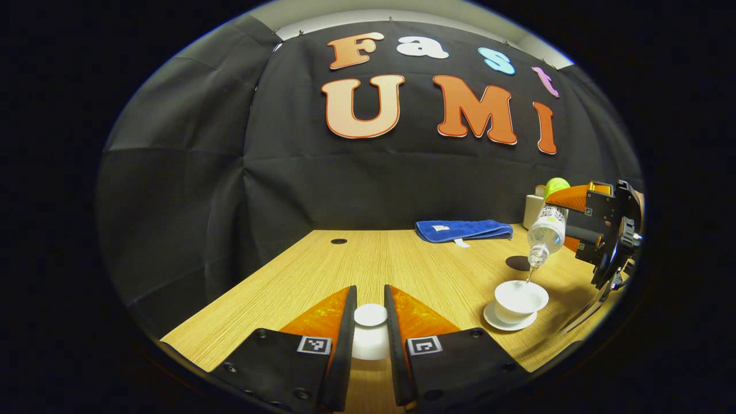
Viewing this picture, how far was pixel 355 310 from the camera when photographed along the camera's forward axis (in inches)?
4.25

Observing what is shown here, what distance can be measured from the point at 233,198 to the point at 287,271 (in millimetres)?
381

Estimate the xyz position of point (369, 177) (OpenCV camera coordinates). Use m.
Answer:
(0.005, -0.138, 0.657)

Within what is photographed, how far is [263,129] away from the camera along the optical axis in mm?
559

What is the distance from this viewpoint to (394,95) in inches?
21.61

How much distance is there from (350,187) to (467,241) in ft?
1.553

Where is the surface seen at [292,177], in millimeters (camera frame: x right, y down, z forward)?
(-288, -144, 647)

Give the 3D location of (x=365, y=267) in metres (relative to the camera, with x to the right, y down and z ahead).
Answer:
(-0.006, 0.151, 0.421)

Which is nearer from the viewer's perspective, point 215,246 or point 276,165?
point 215,246

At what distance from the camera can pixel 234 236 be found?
1.707 feet

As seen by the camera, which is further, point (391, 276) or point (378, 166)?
point (378, 166)

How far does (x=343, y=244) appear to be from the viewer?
0.580 m

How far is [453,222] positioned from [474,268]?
325 mm

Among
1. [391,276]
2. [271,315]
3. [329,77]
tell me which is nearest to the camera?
[271,315]

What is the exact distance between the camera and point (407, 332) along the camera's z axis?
79 mm

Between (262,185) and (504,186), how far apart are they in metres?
0.964

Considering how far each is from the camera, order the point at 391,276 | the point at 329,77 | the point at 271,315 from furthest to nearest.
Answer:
the point at 329,77 > the point at 391,276 > the point at 271,315

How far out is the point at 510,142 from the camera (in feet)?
1.733

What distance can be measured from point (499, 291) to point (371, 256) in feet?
1.149

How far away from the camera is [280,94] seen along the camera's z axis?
20.94 inches

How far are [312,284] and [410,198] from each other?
0.488 meters

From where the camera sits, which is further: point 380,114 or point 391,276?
point 380,114

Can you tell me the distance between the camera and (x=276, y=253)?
0.698 meters
